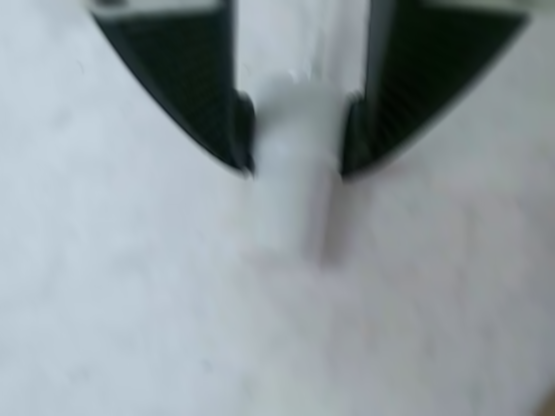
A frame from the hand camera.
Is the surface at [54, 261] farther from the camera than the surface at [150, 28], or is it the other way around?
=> surface at [54, 261]
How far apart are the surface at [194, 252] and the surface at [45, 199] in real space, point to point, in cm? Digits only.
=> 4.5
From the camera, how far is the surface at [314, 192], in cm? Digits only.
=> 12.8
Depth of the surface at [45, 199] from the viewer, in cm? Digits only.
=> 14.1
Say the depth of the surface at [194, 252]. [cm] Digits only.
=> 13.5
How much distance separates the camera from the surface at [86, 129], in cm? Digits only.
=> 14.6
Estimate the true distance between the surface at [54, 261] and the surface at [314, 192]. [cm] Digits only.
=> 7.3
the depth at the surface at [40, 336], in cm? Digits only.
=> 13.2
